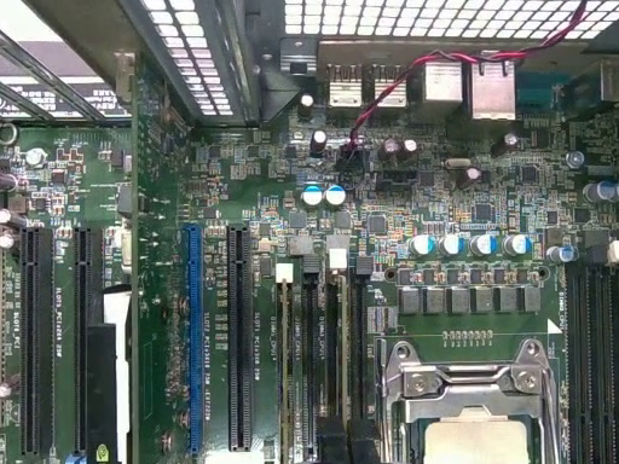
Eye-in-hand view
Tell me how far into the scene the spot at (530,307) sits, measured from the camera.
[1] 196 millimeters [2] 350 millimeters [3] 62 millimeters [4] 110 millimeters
1
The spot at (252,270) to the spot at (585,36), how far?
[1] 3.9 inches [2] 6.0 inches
2
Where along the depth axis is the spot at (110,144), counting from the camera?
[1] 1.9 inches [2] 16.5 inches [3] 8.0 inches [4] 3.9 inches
3
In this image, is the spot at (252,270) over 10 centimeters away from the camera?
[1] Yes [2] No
1
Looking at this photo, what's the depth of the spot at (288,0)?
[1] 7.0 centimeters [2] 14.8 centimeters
2
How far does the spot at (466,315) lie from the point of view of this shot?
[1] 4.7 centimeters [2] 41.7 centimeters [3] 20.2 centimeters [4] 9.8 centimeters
3
